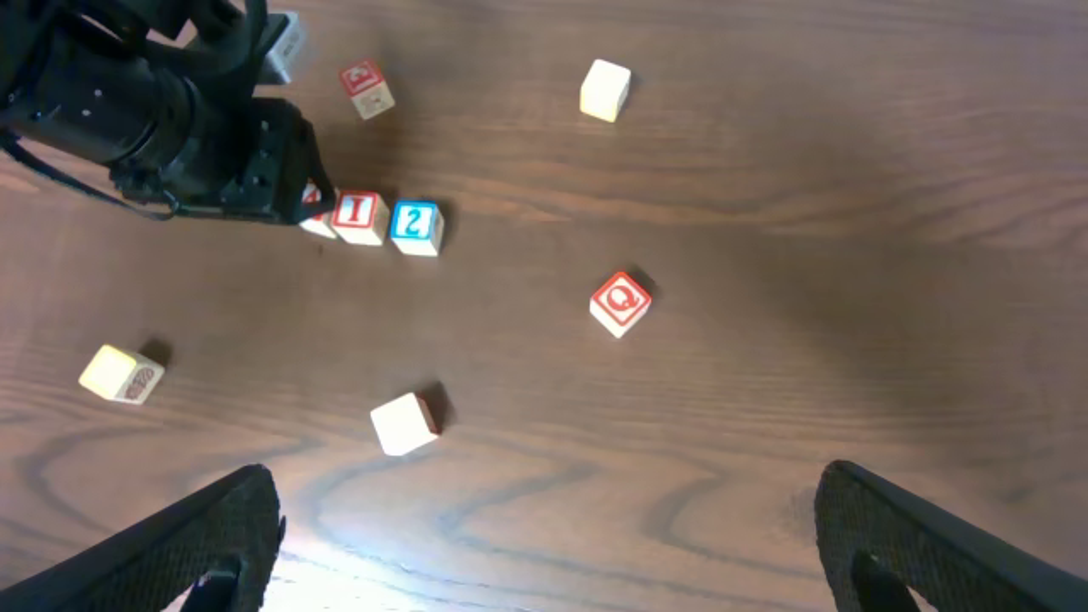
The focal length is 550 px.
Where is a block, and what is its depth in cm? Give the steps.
Position in the image: (606, 85)
Edge pixels: (595, 116), (613, 65)
Apparent size = √((613 − 595)² + (116 − 65)²) = 54 px
Actual size ≈ 4.0 cm
Distance from the camera = focal length × actual size ÷ apparent size = 550 × 4.0 ÷ 54 = 40.7 cm
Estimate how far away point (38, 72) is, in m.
0.208
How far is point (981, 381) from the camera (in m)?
0.373
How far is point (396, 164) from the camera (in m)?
0.448
